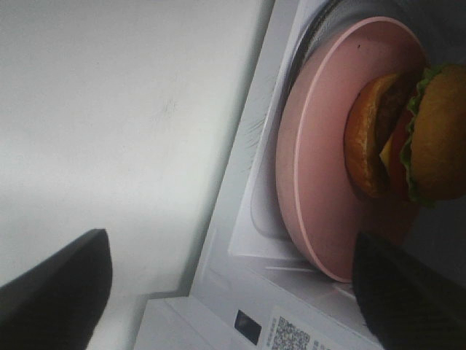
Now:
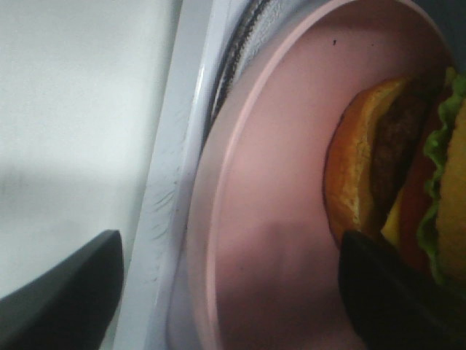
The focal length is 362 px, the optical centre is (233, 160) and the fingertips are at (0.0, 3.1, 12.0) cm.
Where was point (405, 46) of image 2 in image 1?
[400, 51]
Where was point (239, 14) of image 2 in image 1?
[311, 20]
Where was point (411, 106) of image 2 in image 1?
[401, 87]
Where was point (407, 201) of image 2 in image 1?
[395, 137]
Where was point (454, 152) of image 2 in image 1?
[423, 106]
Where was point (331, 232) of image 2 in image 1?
[345, 168]
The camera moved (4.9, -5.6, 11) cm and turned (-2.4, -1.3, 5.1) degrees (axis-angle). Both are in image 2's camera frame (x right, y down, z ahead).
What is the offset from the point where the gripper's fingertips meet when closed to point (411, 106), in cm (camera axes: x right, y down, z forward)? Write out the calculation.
In image 1: (401, 87)
Lens distortion: small
Without the rotation = (401, 87) rotated by (2.4, 1.3, -5.1) degrees = (405, 55)
Shift in y = 55 - 106 = -51 px
Pixels from centre = 55 - 160 = -105 px
Depth = (focal length * move down - pixels from centre * move ahead) / shift = (362 * (-5.6) - (-105) * 11) / (-51) = (-2027.2 - (-1155)) / (-51) = -872.2 / (-51) = 17.1 cm
Right of the camera = (x - centre x) * depth / focal length = (411 - 233) * 17.1 / 362 = 8.4 cm
Down from the camera = (y - centre y) * depth / focal length = (106 - 160) * 17.1 / 362 = -2.6 cm
Offset = (right, down, depth) - fingertips = (8.4, -2.6, 17.1) - (0.0, 3.1, 12.0) = (8.4, -5.7, 5.1) cm
Would closing now pinch that exact spot? no
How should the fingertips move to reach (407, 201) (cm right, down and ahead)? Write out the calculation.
In image 1: (395, 137)
Lens distortion: small
Without the rotation = (395, 137) rotated by (2.4, 1.3, -5.1) degrees = (402, 107)
Shift in y = 107 - 201 = -94 px
Pixels from centre = 107 - 160 = -53 px
Depth = (focal length * move down - pixels from centre * move ahead) / shift = (362 * (-5.6) - (-53) * 11) / (-94) = (-2027.2 - (-583)) / (-94) = -1444.2 / (-94) = 15.4 cm
Right of the camera = (x - centre x) * depth / focal length = (407 - 233) * 15.4 / 362 = 7.4 cm
Down from the camera = (y - centre y) * depth / focal length = (201 - 160) * 15.4 / 362 = 1.7 cm
Offset = (right, down, depth) - fingertips = (7.4, 1.7, 15.4) - (0.0, 3.1, 12.0) = (7.4, -1.4, 3.4) cm
Would closing now pinch that exact spot? no
